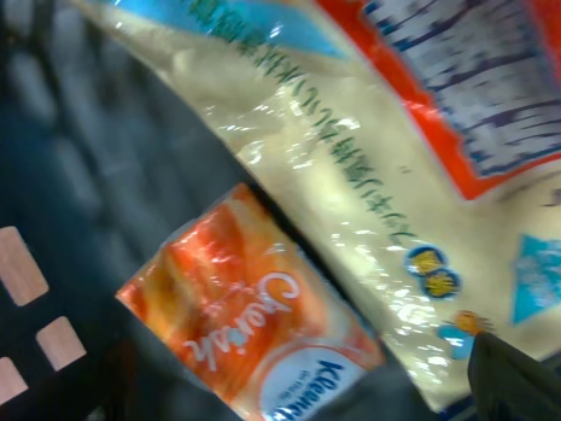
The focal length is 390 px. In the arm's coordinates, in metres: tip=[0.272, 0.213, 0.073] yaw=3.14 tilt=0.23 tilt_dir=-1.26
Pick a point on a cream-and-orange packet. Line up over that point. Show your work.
Cream-and-orange packet: at (232, 297)
Spot straight below the gripper: (307, 300)
Offset right in the picture ≈ -0.025 m
Offset up in the picture ≈ 0.000 m
Picture right, in the arm's axes = (cos(yaw), sin(yaw)) = (cos(3.14), sin(3.14)) = (-1.000, 0.002)
Picture up, in the arm's axes = (-sin(yaw), cos(yaw)) = (-0.002, -1.000)
Move = offset right × picture right + offset up × picture up = -0.025 × (-1.000, 0.002) + 0.000 × (-0.002, -1.000) = (0.025, 0.000) m
Goal = tip + move = (0.272, 0.213) + (0.025, 0.000) = (0.297, 0.213) m
Distance to move = √(0.025² + 0.000²) = 0.025 m
Lined up to begin with (within 0.02 m)? 0.025 ≥ 0.02, so no
